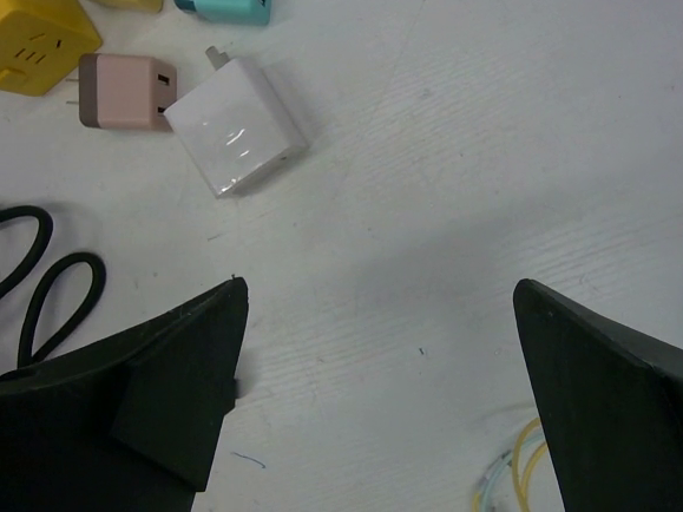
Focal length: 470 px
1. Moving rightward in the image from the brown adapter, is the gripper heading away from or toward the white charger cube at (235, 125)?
toward
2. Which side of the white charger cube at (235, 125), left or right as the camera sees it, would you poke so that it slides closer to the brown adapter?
right
